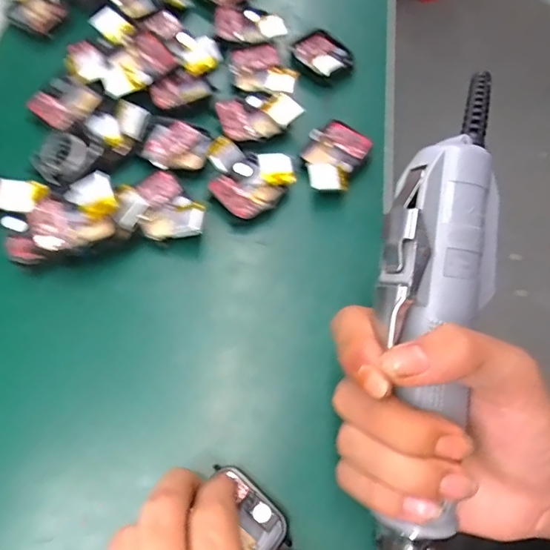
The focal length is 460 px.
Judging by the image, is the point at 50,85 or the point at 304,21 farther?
the point at 304,21

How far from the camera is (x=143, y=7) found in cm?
34.6

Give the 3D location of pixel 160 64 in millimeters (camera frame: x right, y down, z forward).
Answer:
(-79, -146, 317)

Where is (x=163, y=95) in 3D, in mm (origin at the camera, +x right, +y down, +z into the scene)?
(-77, -123, 314)

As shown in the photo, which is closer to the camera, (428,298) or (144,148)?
(428,298)

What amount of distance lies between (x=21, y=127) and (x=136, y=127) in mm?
82

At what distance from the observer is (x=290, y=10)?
0.375 meters

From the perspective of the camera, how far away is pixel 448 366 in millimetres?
163

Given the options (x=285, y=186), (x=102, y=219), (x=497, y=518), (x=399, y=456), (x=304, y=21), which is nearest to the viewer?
(x=399, y=456)

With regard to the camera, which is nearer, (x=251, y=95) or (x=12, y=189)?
(x=12, y=189)

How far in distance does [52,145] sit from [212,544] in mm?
243

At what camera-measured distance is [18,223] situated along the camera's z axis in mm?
263

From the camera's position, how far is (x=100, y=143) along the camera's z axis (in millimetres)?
284

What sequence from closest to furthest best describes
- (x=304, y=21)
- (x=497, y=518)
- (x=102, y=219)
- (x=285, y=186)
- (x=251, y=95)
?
(x=497, y=518)
(x=102, y=219)
(x=285, y=186)
(x=251, y=95)
(x=304, y=21)

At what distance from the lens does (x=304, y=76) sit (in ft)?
1.103

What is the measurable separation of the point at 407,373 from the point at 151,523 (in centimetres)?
10.8

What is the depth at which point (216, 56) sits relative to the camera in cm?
33.4

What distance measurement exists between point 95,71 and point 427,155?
23.1cm

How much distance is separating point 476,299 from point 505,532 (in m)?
0.104

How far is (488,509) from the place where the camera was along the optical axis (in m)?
0.196

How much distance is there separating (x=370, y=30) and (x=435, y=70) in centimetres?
105.4

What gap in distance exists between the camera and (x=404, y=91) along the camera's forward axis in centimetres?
130.6

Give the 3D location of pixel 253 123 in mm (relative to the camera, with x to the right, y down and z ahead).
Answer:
(-15, -102, 309)
